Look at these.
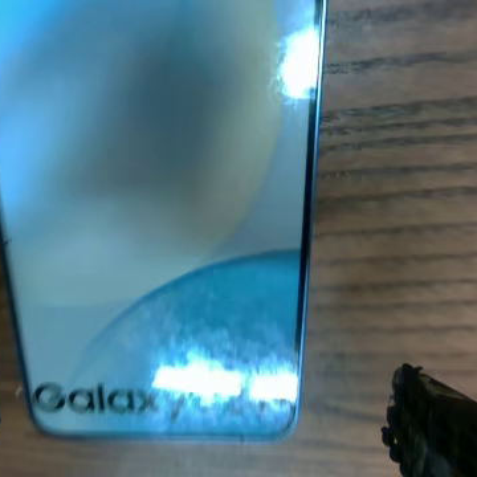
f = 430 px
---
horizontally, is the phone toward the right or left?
Left.

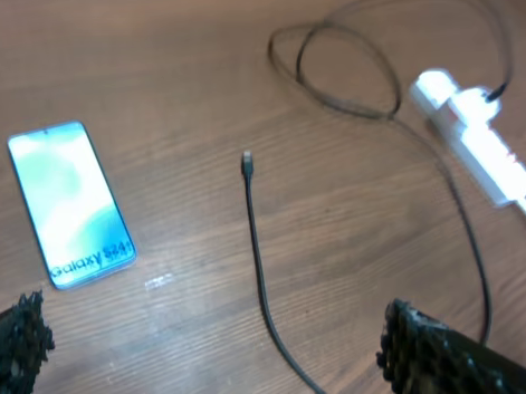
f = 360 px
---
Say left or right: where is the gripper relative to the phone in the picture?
Right.

